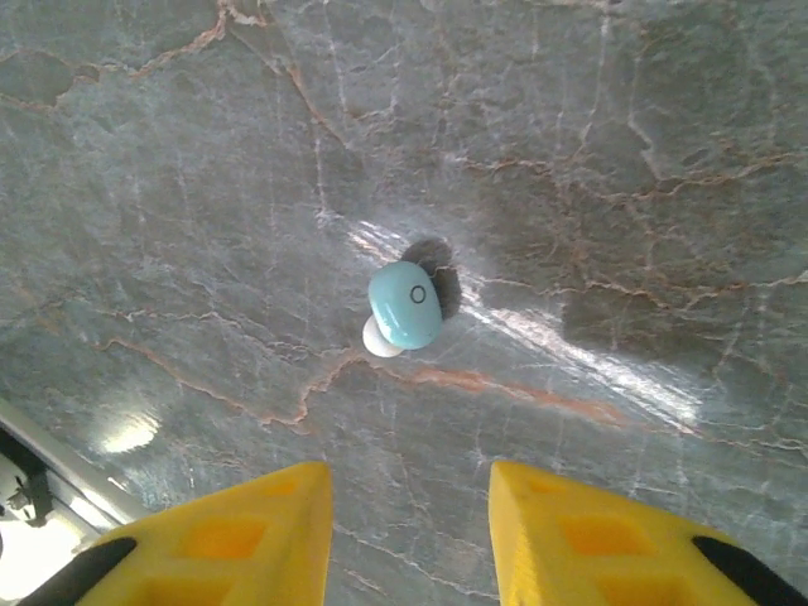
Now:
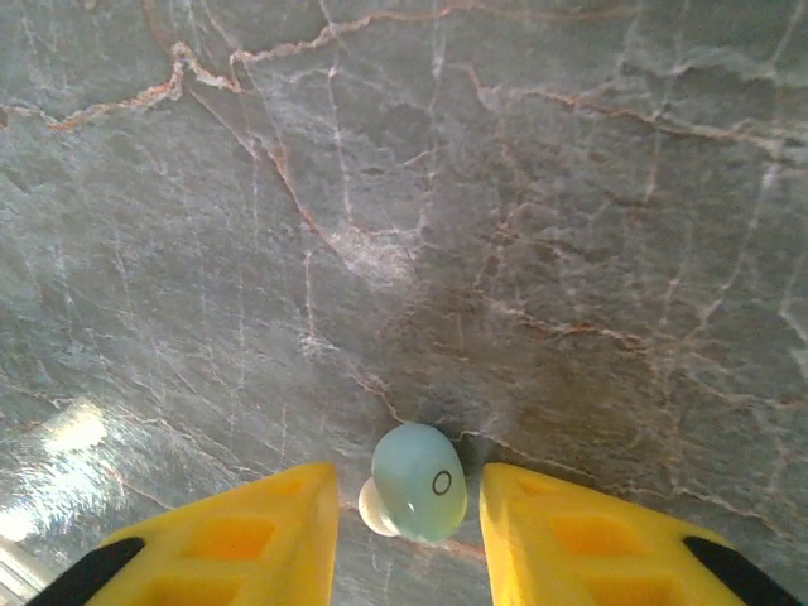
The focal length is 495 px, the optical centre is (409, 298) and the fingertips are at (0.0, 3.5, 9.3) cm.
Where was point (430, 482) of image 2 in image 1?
[408, 292]
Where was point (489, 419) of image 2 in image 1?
[453, 253]
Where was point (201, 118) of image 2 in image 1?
[239, 50]
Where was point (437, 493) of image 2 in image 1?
[415, 301]
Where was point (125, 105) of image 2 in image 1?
[185, 49]
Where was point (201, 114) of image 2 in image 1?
[239, 47]
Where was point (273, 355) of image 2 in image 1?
[296, 233]
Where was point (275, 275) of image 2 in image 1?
[295, 165]
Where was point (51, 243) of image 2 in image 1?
[129, 172]
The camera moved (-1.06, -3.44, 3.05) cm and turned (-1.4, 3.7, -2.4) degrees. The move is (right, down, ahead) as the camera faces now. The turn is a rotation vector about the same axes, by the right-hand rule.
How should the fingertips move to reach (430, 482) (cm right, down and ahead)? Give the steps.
Same point in image 1: (408, 292)
Lens distortion: small
Corrected for the turn = (408, 292) rotated by (1.4, -3.7, 2.4) degrees = (376, 279)
Shift in y = 279 - 482 = -203 px
Pixels from centre = 279 - 298 = -19 px
Depth = (focal length * move down - pixels from centre * move ahead) / shift = (495 * (-3.44) - (-19) * 3.05) / (-203) = (-1702.8 - (-57.95)) / (-203) = -1644.85 / (-203) = 8.1 cm
Right of the camera = (x - centre x) * depth / focal length = (430 - 409) * 8.1 / 495 = 0.3 cm
Down from the camera = (y - centre y) * depth / focal length = (482 - 298) * 8.1 / 495 = 3.0 cm
From the fingertips = (right, down, depth) - fingertips = (0.3, 3.0, 8.1) - (0.0, 3.5, 9.3) = (0.3, -0.5, -1.2) cm
Between the fingers? maybe
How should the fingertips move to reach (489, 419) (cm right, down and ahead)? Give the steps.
Same point in image 1: (453, 253)
Lens distortion: small
Corrected for the turn = (453, 253) rotated by (1.4, -3.7, 2.4) degrees = (423, 242)
Shift in y = 242 - 419 = -177 px
Pixels from centre = 242 - 298 = -56 px
Depth = (focal length * move down - pixels from centre * move ahead) / shift = (495 * (-3.44) - (-56) * 3.05) / (-177) = (-1702.8 - (-170.8)) / (-177) = -1532 / (-177) = 8.7 cm
Right of the camera = (x - centre x) * depth / focal length = (489 - 409) * 8.7 / 495 = 1.4 cm
Down from the camera = (y - centre y) * depth / focal length = (419 - 298) * 8.7 / 495 = 2.1 cm
From the fingertips = (right, down, depth) - fingertips = (1.4, 2.1, 8.7) - (0.0, 3.5, 9.3) = (1.4, -1.4, -0.6) cm
Between the fingers? maybe
